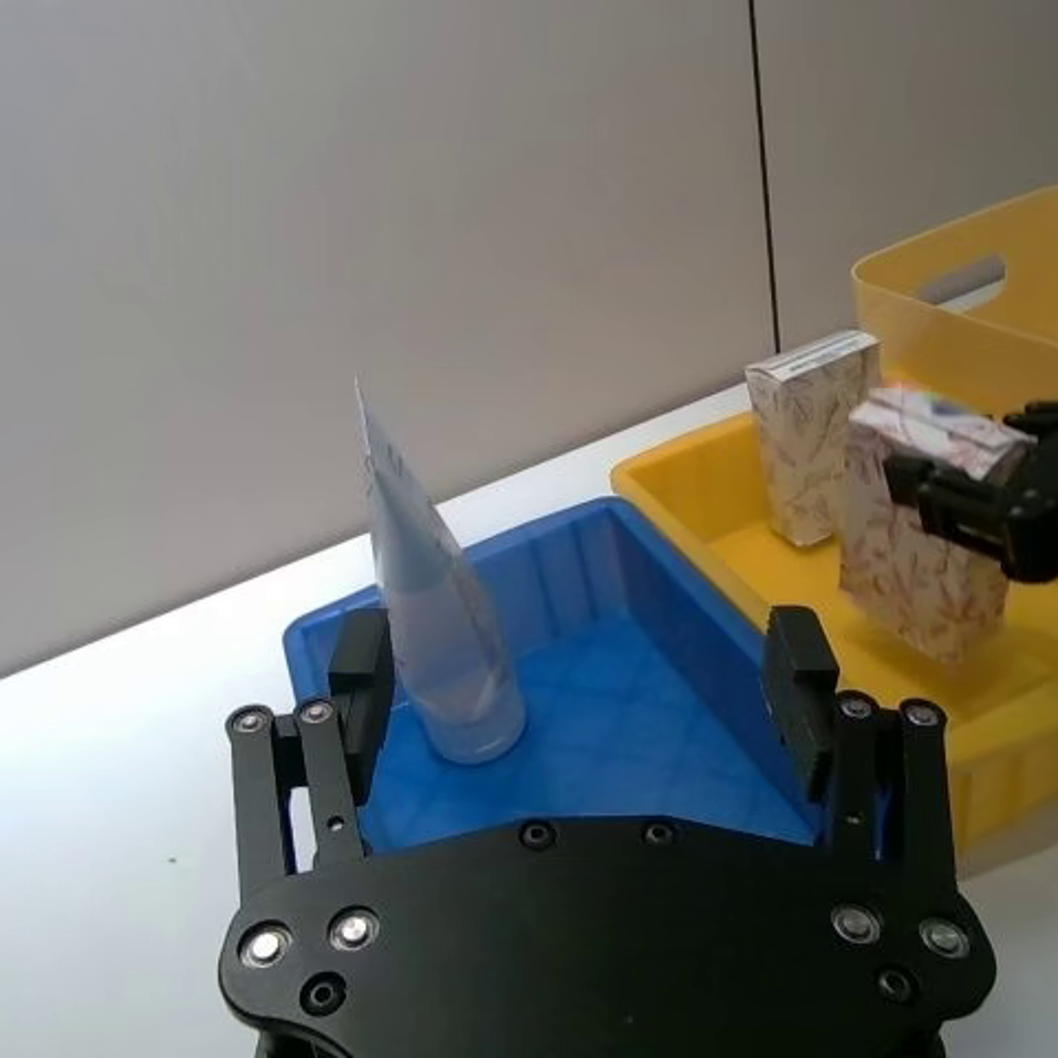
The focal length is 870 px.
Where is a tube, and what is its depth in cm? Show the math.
Position in the image: (435, 624)
Opposite edges: (380, 588), (466, 559)
Span in pixels = sqrt((466 - 380)^2 + (588 - 559)^2) = 91 px
True span ≈ 3.6 cm
Depth = focal length * true span / span in pixels = 870 * 3.6 / 91 = 34.4 cm
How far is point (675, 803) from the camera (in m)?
0.362
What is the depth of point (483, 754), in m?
0.402
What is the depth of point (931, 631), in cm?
35.9
